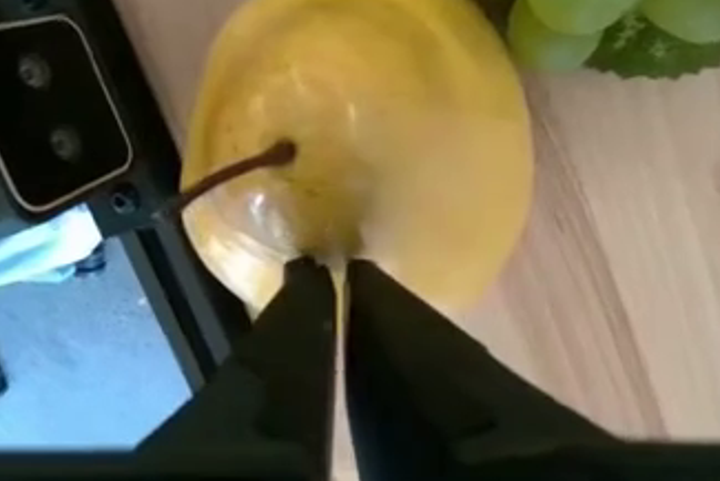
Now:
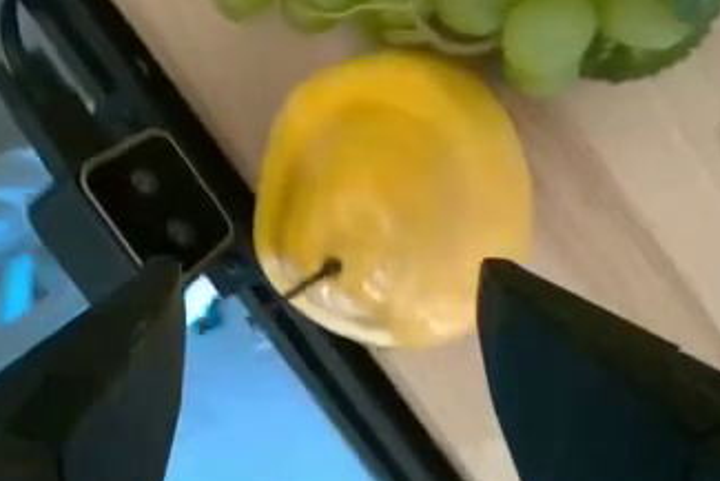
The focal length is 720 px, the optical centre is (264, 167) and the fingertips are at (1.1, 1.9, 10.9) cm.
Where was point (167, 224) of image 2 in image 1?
[51, 133]
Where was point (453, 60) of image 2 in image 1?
out of view
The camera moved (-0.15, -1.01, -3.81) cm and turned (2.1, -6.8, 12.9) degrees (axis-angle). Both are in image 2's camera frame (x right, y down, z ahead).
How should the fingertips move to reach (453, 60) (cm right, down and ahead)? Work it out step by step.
In image 1: out of view, so can't triangulate
Depth by eye ≈ 17.7 cm
Right of the camera = (x − centre x) × depth ÷ focal length = (453 − 264) × 17.7 ÷ 720 = 4.6 cm
Down from the camera = (y − centre y) × depth ÷ focal length = (60 − 167) × 17.7 ÷ 720 = -2.6 cm
From the fingertips = (right, down, depth) − fingertips = (4.6, -2.6, 17.7) − (1.1, 1.9, 10.9) = (3.5, -4.5, 6.8) cm
Between the fingers? no
